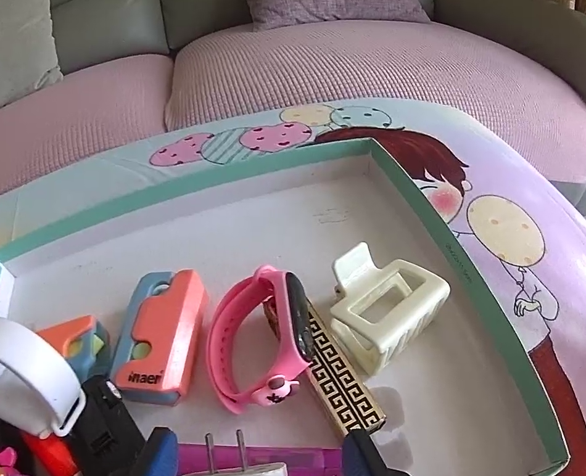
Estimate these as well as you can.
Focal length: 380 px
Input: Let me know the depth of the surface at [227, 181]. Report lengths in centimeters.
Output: 25.5
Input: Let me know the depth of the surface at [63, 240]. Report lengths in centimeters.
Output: 23.7
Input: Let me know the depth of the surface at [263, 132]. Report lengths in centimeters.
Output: 34.6
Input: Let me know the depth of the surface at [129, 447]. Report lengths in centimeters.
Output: 12.7
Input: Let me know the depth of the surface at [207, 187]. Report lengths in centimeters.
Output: 25.3
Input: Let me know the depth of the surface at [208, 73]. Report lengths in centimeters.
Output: 53.0
